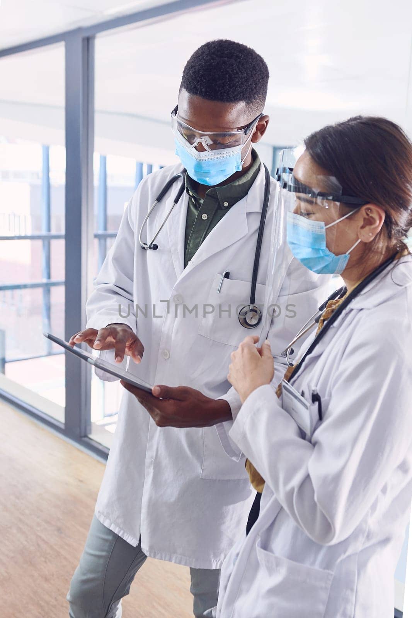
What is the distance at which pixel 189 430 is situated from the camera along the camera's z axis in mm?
1362

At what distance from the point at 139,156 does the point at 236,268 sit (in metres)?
4.58

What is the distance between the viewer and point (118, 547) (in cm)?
137

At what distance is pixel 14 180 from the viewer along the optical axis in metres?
5.22

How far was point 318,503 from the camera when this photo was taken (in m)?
0.75

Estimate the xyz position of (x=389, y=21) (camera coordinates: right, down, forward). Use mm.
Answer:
(625, -981, 1889)

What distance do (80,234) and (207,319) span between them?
1.74 m

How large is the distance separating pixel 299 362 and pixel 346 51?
1.70m

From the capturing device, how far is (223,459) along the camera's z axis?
52.6 inches

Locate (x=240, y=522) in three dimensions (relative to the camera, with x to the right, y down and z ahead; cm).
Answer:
(9, 55, 142)

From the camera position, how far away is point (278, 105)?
2.87 meters

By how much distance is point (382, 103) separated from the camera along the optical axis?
2.09 metres

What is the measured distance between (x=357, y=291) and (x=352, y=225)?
0.35ft

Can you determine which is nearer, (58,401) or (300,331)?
(300,331)

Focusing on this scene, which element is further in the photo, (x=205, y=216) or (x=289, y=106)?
(x=289, y=106)

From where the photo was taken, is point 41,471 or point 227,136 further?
point 41,471

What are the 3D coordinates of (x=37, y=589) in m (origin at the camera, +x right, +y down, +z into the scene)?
(-0.62, 1.03, 2.03)

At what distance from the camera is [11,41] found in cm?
319

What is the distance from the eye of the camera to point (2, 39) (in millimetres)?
3129

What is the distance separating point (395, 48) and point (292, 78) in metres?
0.81

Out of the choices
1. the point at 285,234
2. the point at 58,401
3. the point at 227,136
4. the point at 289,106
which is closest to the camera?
the point at 285,234

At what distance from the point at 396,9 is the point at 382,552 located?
1719mm

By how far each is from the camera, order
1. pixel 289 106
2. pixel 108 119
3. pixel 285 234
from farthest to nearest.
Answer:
1. pixel 108 119
2. pixel 289 106
3. pixel 285 234
